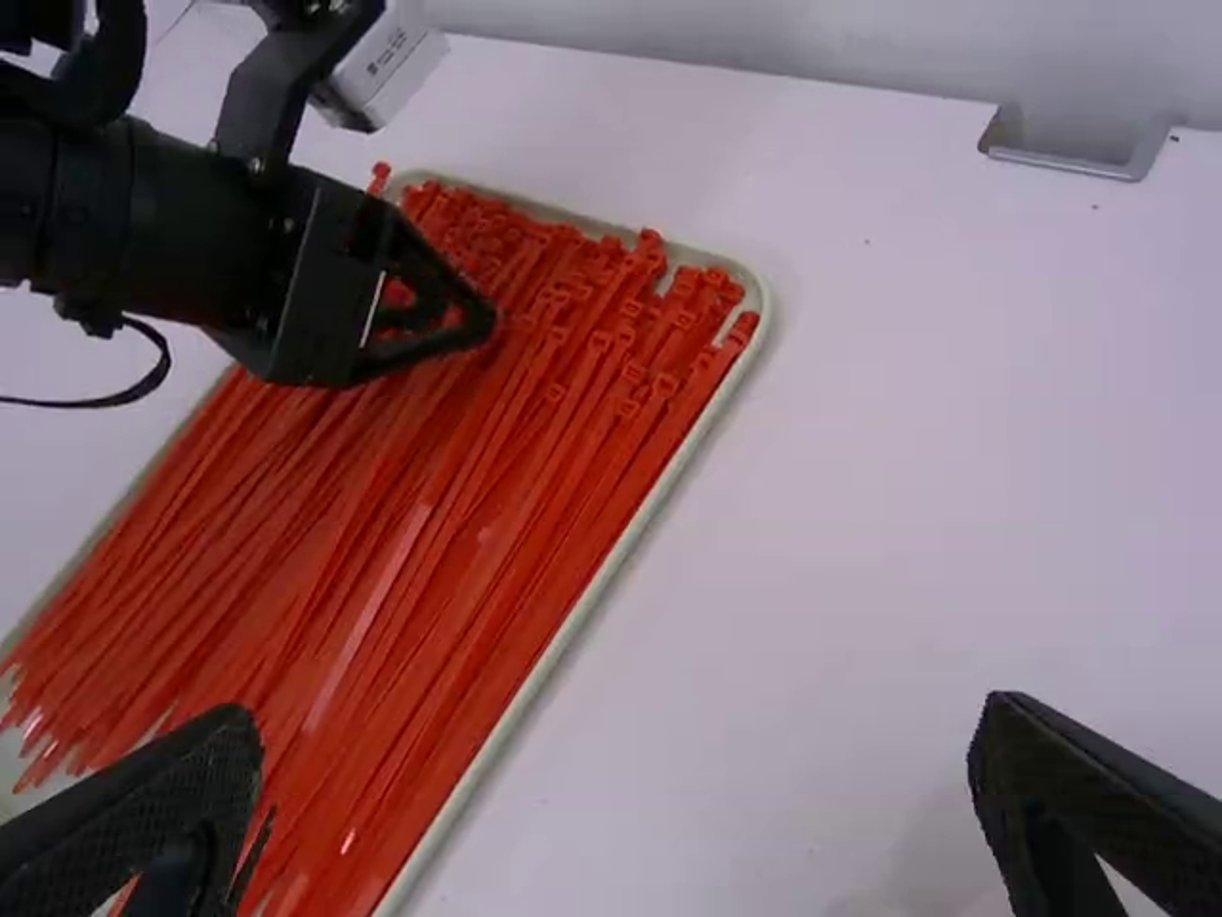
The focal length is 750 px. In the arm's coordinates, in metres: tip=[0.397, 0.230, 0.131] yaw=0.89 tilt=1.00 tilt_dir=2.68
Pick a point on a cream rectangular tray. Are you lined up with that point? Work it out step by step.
Cream rectangular tray: pixel (579, 616)
Where the gripper would land if it went straight down: (797, 825)
Offset right in the image ≈ -0.070 m
Offset up in the image ≈ 0.072 m
Image right, in the arm's axes = (cos(yaw), sin(yaw)) = (cos(0.89), sin(0.89)) = (0.629, 0.777)
Image up, in the arm's axes = (-sin(yaw), cos(yaw)) = (-0.777, 0.629)
Move = offset right × image right + offset up × image up = -0.070 × (0.629, 0.777) + 0.072 × (-0.777, 0.629) = (-0.100, -0.009) m
Target = tip + move = (0.397, 0.230) + (-0.100, -0.009) = (0.297, 0.221) m
Distance to move = √((-0.100)² + (-0.009)²) = 0.100 m
Lined up (within 0.02 m)? 0.100 ≥ 0.02, so no
